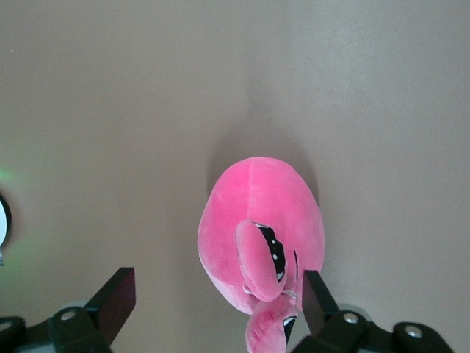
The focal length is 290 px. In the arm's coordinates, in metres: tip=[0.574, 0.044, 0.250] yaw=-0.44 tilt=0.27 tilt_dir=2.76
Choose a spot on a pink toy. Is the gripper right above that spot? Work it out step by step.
Pink toy: at (261, 234)
Going straight down, the gripper lands at: (241, 256)
Offset right in the picture ≈ 0.012 m
Offset up in the picture ≈ 0.010 m
Picture right, in the arm's axes = (cos(yaw), sin(yaw)) = (cos(-0.44), sin(-0.44)) = (0.905, -0.426)
Picture up, in the arm's axes = (-sin(yaw), cos(yaw)) = (0.426, 0.905)
Move = offset right × picture right + offset up × picture up = 0.012 × (0.905, -0.426) + 0.010 × (0.426, 0.905) = (0.015, 0.004) m
Target = tip + move = (0.574, 0.044) + (0.015, 0.004) = (0.589, 0.048) m
Distance to move = √(0.015² + 0.004²) = 0.016 m
Lined up (within 0.02 m)? 0.016 < 0.02, so yes
